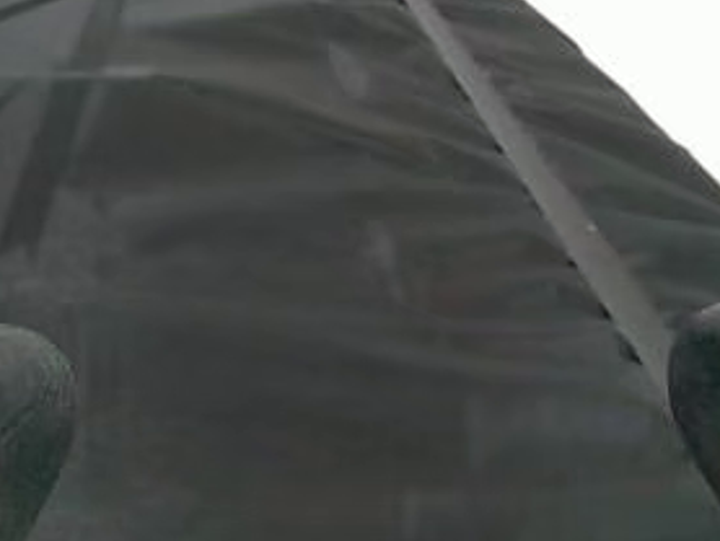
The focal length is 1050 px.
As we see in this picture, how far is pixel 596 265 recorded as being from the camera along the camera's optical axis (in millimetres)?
348

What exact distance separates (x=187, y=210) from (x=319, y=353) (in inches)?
2.59

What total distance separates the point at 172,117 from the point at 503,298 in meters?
0.124

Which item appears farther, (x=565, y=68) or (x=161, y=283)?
(x=565, y=68)

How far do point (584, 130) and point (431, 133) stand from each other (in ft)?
0.294

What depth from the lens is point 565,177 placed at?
40.6cm

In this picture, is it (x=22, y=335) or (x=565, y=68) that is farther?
(x=565, y=68)

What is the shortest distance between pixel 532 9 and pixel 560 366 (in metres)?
0.389

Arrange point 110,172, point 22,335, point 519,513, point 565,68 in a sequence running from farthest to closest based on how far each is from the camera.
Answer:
point 565,68
point 110,172
point 519,513
point 22,335

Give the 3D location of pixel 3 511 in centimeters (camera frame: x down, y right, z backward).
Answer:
(1.9, -2.8, -8.1)

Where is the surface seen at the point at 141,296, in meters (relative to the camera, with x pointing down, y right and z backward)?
(0.006, -0.056, -0.263)

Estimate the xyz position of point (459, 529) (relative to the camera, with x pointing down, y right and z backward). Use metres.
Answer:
(0.056, 0.021, -0.229)

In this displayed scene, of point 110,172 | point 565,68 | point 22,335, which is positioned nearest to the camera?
point 22,335

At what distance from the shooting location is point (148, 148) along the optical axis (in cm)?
32.4

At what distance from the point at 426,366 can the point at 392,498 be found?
51 mm

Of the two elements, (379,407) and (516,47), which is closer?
(379,407)

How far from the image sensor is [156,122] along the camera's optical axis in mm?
339

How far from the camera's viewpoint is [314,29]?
470mm

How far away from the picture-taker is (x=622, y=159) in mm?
443

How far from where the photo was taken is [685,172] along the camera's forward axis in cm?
45.0

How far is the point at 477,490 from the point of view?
0.789ft

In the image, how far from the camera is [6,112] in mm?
316

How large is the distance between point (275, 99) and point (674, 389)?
29.5 cm
